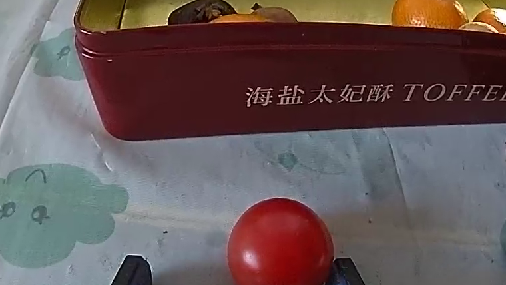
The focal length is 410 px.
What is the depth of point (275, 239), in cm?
10.8
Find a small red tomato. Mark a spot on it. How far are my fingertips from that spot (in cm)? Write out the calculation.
Where the fingertips would meet: pixel (235, 264), depth ≈ 13.1 cm
Small red tomato: pixel (280, 249), depth ≈ 10.7 cm
Forward = object depth - fingertip depth = 10.7 - 13.1 = -2.4 cm
Right of the fingertips ≈ 1.2 cm
Down from the fingertips ≈ -1.0 cm
Straight-line distance = √(forward² + right² + down²) = √((-2.4)² + 1.2² + (-1.0)²) = 2.9 cm
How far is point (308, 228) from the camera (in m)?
0.111
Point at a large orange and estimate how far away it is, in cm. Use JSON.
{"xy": [421, 6], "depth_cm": 17.2}
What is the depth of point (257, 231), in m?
0.110
